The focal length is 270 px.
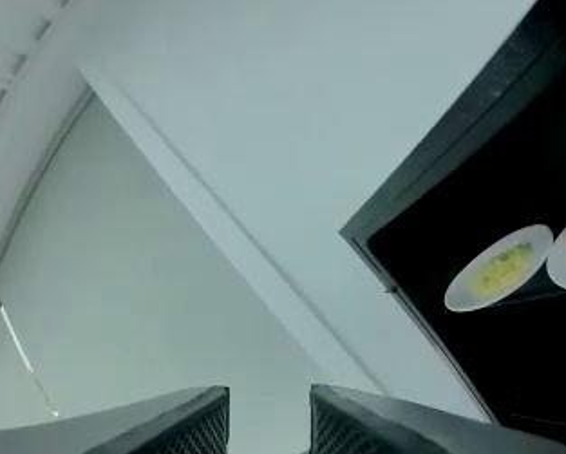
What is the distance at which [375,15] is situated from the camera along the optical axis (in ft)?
2.47

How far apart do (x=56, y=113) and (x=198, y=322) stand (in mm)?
1426

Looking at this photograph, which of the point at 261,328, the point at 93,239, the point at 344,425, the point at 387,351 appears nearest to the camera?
the point at 344,425

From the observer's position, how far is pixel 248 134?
840mm

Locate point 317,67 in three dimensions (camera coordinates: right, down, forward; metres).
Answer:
(0.107, -0.494, 0.795)

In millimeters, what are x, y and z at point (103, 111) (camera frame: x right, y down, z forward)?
(-898, -606, 1200)

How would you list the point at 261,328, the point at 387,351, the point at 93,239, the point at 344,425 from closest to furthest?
the point at 344,425
the point at 387,351
the point at 261,328
the point at 93,239

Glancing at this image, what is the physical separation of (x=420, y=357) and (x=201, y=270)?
790 mm

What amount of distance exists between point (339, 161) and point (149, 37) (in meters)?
0.99

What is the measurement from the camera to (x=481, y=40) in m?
0.64

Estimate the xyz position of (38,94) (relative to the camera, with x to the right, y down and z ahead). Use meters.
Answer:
(-1.307, -0.753, 1.120)

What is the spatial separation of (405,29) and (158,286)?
126.7cm

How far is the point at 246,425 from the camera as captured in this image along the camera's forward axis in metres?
0.91

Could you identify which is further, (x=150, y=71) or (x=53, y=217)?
(x=53, y=217)

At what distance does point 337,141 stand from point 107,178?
103.9 cm

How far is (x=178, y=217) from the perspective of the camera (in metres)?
1.03

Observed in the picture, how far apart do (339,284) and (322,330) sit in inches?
5.56

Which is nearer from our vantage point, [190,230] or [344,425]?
[344,425]

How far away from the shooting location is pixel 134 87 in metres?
0.99

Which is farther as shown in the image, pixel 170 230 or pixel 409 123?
pixel 170 230

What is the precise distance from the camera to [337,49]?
2.563ft

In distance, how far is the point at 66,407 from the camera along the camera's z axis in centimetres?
115.8

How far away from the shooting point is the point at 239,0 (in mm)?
894
